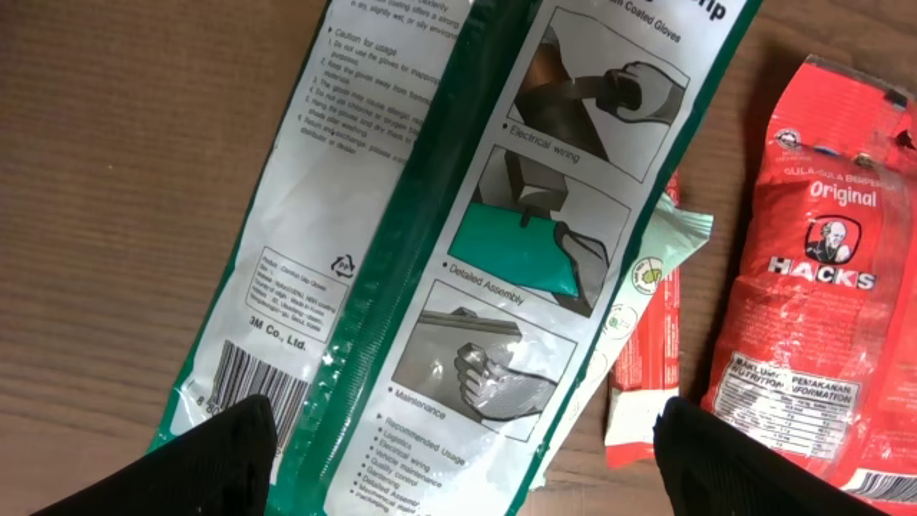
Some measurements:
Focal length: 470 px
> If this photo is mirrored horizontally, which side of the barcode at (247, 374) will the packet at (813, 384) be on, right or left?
left
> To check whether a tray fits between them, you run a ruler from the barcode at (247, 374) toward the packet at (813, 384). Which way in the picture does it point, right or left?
right
